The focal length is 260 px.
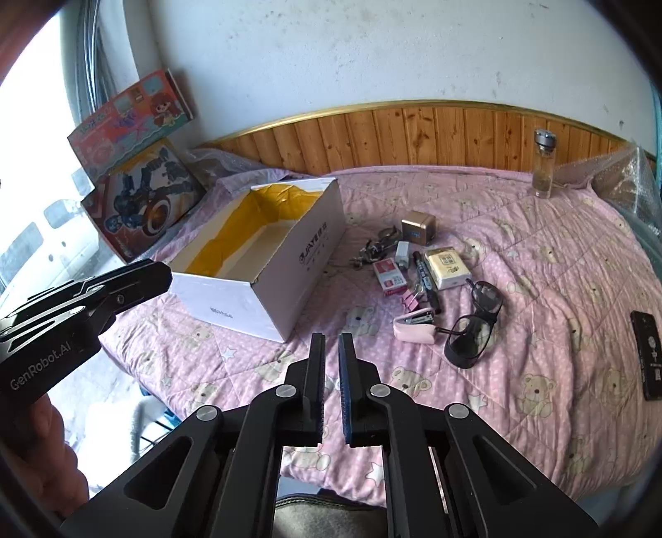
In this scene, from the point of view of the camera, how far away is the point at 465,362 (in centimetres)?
26.2

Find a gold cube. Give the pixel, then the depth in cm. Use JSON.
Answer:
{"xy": [418, 230], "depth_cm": 44.0}

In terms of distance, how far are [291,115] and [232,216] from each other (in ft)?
1.541

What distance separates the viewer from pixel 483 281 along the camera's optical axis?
0.340 metres

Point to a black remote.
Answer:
(648, 354)

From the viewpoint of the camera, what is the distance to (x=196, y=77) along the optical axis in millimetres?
694

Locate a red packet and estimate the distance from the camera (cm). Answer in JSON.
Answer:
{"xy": [389, 276], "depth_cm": 39.2}

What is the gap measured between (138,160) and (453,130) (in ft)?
3.572

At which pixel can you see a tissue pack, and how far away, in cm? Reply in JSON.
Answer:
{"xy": [449, 269], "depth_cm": 35.9}

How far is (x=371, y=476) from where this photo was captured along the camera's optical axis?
198mm

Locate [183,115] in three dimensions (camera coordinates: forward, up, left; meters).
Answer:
(0.781, 0.656, 0.596)

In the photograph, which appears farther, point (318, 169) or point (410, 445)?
point (318, 169)

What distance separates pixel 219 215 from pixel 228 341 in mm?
266

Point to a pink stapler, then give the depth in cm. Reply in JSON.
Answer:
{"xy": [416, 331], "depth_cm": 30.2}

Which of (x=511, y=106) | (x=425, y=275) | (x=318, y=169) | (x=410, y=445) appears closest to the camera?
(x=410, y=445)

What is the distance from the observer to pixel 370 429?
0.212ft

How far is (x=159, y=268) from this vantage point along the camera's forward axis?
0.125m

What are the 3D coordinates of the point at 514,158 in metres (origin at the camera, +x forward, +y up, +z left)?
(0.558, 0.349, -0.564)

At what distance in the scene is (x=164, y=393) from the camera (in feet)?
1.052

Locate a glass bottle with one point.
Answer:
(543, 164)

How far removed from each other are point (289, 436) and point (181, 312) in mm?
498

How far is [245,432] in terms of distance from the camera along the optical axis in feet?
0.186

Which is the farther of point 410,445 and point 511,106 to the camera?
point 511,106
